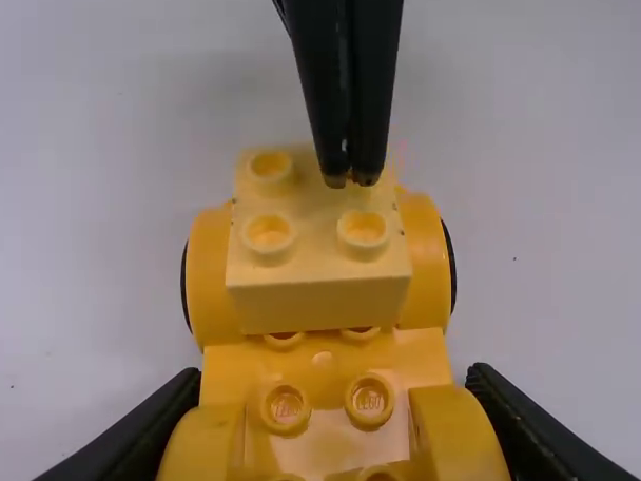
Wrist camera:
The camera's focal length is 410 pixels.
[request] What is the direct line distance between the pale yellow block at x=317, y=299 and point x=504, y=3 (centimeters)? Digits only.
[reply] 18.6
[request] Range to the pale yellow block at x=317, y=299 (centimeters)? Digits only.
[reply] 7.3
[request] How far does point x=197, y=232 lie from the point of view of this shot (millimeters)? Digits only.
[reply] 88
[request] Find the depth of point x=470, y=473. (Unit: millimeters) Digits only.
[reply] 60
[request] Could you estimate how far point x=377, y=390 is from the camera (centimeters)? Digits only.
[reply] 7.8
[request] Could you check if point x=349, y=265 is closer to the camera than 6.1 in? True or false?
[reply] true
